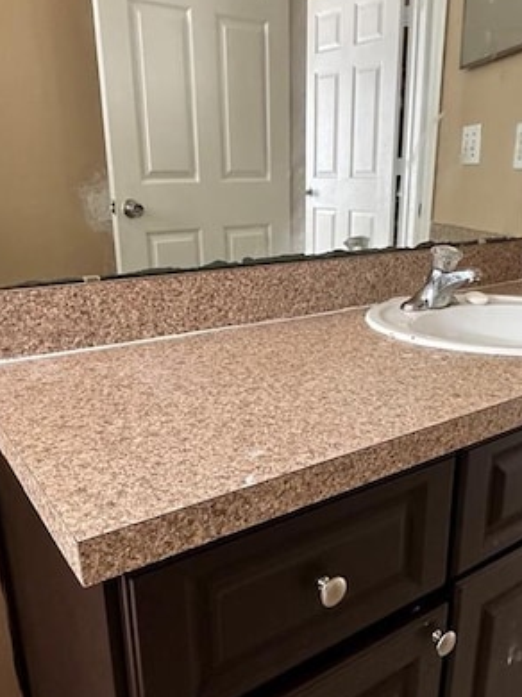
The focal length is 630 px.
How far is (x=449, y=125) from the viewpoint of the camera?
1446 millimetres

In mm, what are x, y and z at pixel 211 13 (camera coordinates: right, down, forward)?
(-81, -578, 1114)

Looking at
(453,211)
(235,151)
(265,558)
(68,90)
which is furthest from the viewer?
(453,211)

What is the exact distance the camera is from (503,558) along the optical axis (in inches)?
32.4

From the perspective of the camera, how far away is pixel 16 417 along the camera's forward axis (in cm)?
73

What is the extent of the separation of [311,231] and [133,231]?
1.22 feet

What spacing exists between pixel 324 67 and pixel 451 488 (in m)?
0.91

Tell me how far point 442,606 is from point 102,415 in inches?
18.9

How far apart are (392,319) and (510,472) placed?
1.32 feet

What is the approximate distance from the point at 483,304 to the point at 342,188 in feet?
1.23

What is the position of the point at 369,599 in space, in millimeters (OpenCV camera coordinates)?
(123, 281, 687)

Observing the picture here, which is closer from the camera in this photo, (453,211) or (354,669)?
(354,669)

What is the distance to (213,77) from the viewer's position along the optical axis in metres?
1.13

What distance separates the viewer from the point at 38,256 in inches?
37.7

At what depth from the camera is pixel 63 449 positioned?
64 centimetres

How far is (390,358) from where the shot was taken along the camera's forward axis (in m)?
0.91

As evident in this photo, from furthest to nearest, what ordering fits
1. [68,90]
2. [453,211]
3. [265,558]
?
[453,211] > [68,90] > [265,558]

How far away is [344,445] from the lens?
61 centimetres

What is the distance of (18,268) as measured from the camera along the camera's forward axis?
943mm

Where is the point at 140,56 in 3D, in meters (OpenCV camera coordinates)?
(-0.19, -0.47, 1.04)

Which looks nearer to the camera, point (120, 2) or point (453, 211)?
point (120, 2)

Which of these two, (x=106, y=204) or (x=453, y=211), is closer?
(x=106, y=204)

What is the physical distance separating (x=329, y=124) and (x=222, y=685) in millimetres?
1056
